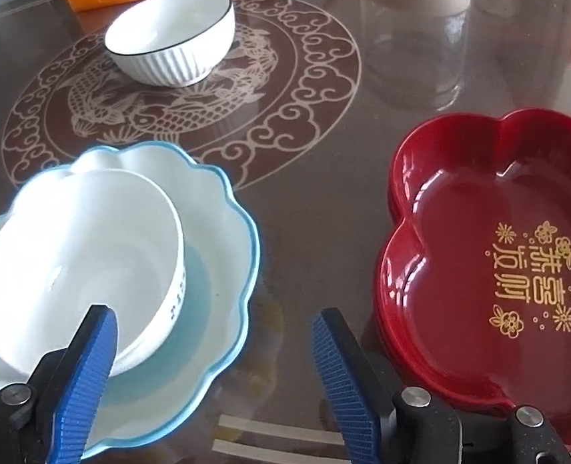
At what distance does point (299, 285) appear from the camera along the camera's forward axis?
0.739ft

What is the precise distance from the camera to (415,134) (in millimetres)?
200

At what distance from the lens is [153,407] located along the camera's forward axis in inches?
7.19

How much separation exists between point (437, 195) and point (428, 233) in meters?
0.024

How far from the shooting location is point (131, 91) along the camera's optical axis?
343 millimetres

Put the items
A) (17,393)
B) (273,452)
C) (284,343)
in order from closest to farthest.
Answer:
(17,393) → (273,452) → (284,343)

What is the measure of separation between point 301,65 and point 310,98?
4.6 centimetres

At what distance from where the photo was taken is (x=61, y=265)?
0.210 meters

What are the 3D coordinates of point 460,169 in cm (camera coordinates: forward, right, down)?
(21.8, 10.1, -3.3)

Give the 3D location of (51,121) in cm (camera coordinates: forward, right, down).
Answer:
(33.8, -22.1, -10.6)

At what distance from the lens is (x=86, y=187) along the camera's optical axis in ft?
0.653

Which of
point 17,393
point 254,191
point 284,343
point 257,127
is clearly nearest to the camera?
point 17,393

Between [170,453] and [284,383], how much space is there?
0.068m

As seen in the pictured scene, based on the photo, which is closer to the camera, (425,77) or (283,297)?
(283,297)

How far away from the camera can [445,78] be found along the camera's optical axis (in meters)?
0.304

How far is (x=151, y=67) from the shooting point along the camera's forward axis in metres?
0.281

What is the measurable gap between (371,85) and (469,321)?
0.201 metres

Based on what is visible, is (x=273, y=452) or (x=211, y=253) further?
(x=211, y=253)

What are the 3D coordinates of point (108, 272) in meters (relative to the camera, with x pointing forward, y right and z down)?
(0.214, -0.098, 0.023)

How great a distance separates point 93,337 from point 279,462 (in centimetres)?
12.6

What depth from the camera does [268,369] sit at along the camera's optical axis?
202 millimetres

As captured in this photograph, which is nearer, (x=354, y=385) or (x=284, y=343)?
(x=354, y=385)

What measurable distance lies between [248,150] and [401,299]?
0.155 m
